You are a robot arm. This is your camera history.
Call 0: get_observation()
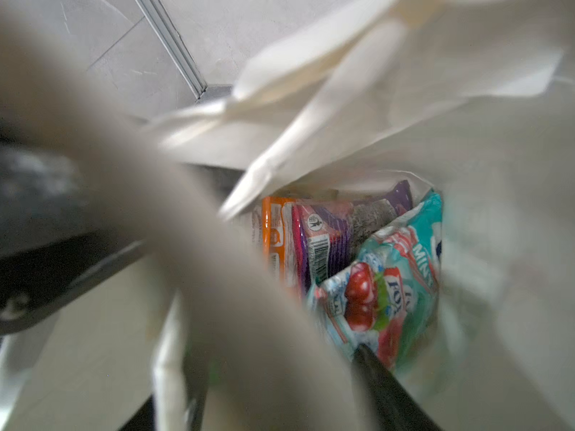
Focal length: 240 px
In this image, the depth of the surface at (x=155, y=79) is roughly 0.619 m.
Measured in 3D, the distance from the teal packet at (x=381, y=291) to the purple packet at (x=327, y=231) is 0.049 m.
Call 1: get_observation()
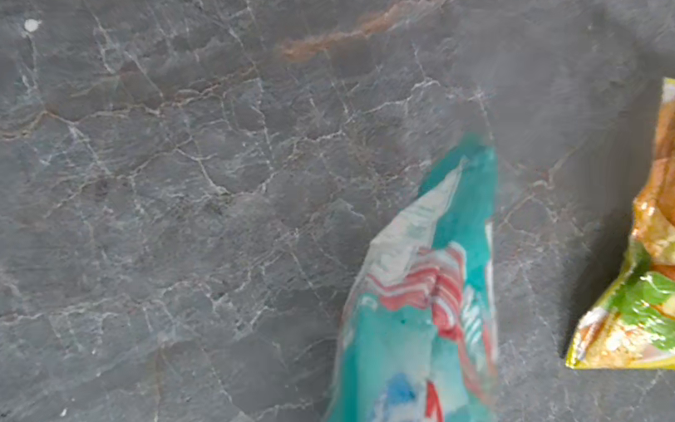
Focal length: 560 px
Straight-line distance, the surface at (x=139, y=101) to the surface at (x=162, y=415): 0.102 m.
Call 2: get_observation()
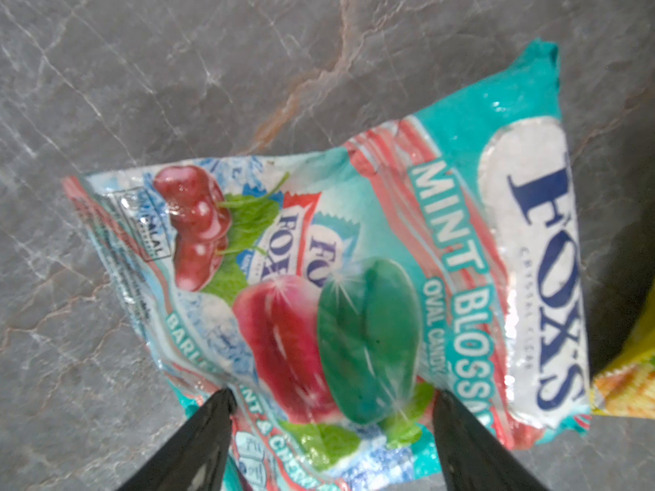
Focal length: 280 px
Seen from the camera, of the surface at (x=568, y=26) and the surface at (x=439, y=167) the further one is the surface at (x=568, y=26).
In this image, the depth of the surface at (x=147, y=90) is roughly 0.098 m.
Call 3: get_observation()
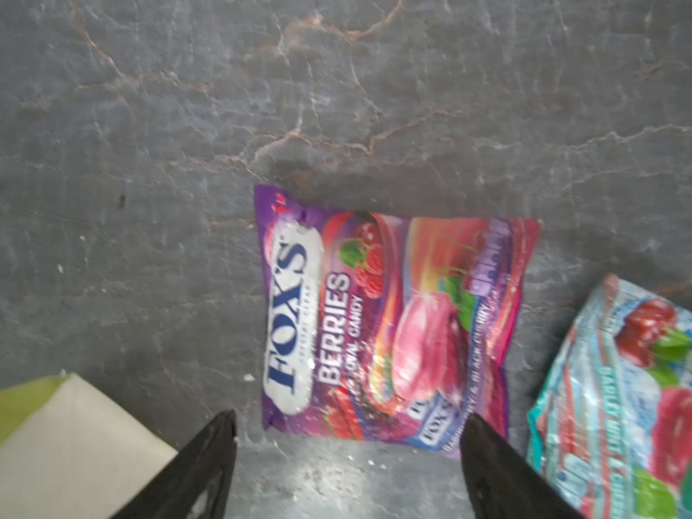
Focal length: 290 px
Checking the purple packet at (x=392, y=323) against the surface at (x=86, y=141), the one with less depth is the purple packet at (x=392, y=323).
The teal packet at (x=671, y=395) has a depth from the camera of 0.134 m.
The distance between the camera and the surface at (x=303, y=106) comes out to 0.185 m.
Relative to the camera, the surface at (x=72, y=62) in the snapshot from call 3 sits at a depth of 0.204 m.
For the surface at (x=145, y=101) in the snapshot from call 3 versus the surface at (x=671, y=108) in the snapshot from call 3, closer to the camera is the surface at (x=671, y=108) in the snapshot from call 3.
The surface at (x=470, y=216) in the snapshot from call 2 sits 0.074 m from the camera.
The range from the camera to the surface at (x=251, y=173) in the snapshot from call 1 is 0.209 m.
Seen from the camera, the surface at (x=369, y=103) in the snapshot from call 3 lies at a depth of 0.180 m.
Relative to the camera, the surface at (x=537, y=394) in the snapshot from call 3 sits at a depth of 0.171 m.
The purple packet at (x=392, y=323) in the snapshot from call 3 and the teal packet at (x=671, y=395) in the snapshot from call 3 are 0.133 m apart.
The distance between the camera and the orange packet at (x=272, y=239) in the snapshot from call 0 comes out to 0.167 m.
